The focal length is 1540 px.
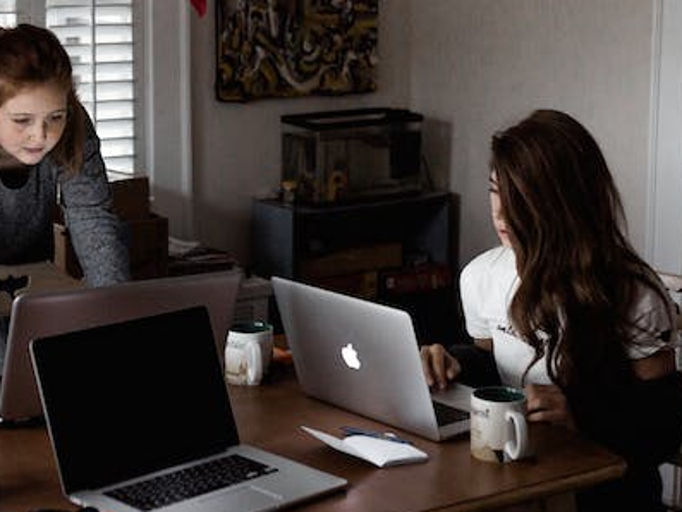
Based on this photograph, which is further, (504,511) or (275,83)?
(275,83)

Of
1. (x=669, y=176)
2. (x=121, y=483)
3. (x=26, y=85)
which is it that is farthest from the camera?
(x=669, y=176)

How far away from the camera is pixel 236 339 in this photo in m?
2.95

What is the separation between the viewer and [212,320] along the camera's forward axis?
267 cm

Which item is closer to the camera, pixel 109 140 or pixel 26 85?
pixel 26 85

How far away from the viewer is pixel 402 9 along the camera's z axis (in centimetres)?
524

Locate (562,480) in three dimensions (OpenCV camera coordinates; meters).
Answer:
(0.35, 0.35, 2.46)

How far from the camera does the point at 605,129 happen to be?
4585 mm

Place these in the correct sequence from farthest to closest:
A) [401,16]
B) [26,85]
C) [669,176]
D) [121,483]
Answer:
1. [401,16]
2. [669,176]
3. [26,85]
4. [121,483]

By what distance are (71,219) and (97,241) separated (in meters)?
0.08

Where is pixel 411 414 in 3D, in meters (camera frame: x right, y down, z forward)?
(0.12, 0.27, 2.64)

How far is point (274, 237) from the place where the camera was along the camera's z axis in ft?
16.0

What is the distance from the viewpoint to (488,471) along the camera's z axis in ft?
8.14

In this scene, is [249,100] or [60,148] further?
[249,100]

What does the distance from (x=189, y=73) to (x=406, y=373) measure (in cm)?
238

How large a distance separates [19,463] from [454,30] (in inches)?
117

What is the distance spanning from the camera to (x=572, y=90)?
15.4ft

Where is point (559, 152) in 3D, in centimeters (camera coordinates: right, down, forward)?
(37, -18, 266)

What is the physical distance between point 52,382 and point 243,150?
270 centimetres

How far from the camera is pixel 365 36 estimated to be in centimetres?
512

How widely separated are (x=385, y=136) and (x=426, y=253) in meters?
0.46

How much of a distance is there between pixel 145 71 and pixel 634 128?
4.86 ft

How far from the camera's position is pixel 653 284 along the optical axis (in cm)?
269
